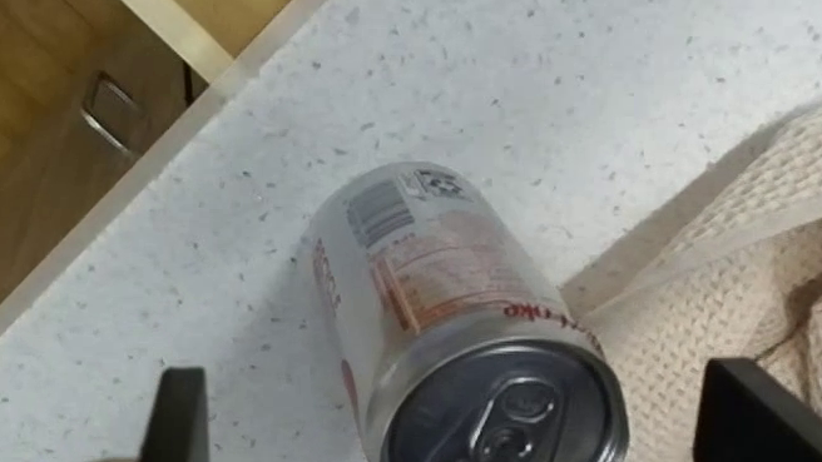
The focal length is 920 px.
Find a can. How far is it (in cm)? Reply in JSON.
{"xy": [481, 386], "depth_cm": 18.2}
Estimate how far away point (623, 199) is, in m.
0.277
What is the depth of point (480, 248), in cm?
21.1
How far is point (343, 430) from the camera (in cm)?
30.1
